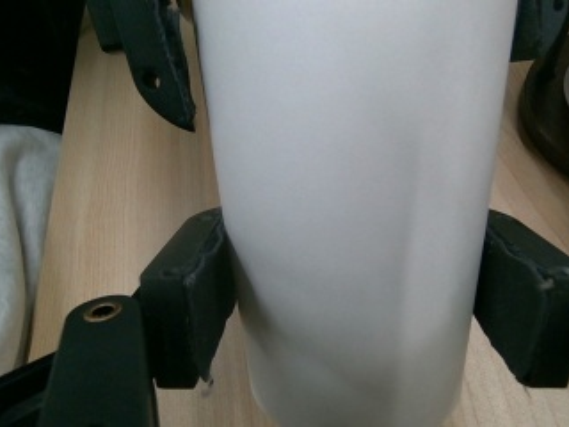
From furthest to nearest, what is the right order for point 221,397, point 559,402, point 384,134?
point 221,397 → point 559,402 → point 384,134

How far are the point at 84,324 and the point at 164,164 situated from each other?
176 millimetres

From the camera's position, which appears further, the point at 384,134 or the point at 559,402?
the point at 559,402

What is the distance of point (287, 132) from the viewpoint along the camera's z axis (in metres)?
0.061

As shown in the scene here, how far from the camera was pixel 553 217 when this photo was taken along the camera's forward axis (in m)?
0.162

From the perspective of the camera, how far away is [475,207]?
2.68 inches

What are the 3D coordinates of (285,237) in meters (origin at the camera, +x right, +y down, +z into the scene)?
(0.000, 0.004, 0.070)

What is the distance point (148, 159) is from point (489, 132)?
206 millimetres

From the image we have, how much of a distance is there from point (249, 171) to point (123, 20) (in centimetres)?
3.9

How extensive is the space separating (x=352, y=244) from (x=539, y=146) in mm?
159

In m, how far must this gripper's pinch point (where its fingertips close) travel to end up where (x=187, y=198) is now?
0.124

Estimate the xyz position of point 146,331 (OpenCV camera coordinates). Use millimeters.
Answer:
(-24, 21, 69)

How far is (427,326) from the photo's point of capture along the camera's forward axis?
74 millimetres

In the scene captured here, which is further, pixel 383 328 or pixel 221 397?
pixel 221 397

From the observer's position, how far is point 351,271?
0.224 ft

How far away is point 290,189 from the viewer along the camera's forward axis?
0.214 ft

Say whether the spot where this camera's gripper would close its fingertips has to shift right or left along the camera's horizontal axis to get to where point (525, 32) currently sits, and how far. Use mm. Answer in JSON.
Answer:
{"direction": "right", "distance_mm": 40}

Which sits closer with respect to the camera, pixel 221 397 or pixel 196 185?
pixel 221 397

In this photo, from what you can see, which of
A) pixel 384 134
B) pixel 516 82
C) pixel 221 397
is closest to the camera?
pixel 384 134

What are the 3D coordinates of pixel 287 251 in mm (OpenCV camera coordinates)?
(1, 7, 71)

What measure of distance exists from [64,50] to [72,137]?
0.316ft

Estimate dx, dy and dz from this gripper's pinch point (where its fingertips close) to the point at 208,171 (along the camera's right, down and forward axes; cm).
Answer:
(-5.9, -3.0, 10.7)

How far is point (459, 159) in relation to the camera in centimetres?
6.2

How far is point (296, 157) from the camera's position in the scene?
0.063 metres

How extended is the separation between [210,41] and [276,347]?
0.061 m

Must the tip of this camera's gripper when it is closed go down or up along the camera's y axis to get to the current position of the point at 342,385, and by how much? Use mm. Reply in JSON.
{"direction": "down", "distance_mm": 29}

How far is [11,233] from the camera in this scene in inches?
8.16
